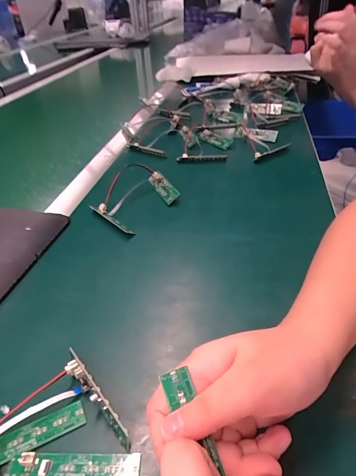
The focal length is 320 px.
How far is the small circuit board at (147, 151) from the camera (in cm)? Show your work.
Edge pixels: (127, 145), (165, 154)
True size ≈ 7.2 cm
Size in pixels = √((165 - 127)² + (154 - 145)²) = 39 px
Depth = focal length × true size / size in pixels = 320 × 7.2 / 39 = 59.1 cm
